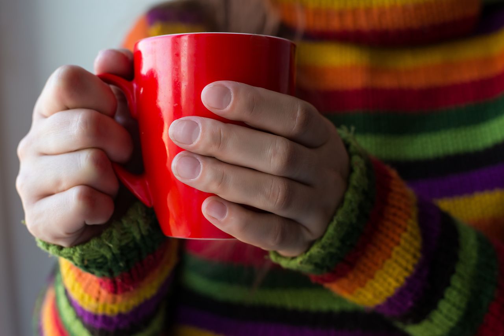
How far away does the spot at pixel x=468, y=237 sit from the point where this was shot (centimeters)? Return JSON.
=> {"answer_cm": 40.8}
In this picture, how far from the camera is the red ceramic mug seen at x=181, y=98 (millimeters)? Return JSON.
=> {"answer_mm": 316}
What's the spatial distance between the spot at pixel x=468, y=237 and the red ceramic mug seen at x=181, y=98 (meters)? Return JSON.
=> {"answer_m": 0.208}
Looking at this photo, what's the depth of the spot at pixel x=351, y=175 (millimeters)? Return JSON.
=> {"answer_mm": 357}
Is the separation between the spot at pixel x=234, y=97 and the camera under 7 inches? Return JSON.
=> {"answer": false}
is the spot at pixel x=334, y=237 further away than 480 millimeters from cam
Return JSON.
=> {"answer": false}
